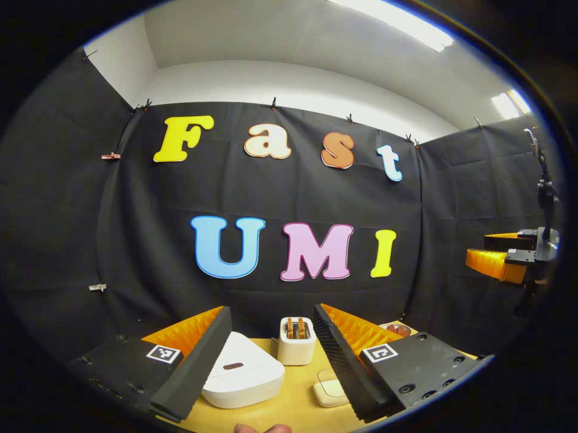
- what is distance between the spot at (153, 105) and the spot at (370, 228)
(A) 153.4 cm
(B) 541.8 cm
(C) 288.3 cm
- (A) 153.4 cm
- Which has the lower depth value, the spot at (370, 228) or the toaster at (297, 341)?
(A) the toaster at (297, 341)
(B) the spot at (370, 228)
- (A) the toaster at (297, 341)
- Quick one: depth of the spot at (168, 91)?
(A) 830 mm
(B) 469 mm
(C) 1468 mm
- (A) 830 mm
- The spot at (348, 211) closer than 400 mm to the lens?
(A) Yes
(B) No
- (B) No
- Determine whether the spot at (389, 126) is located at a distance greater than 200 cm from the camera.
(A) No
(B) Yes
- (A) No
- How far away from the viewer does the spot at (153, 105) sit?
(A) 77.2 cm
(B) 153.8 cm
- (A) 77.2 cm
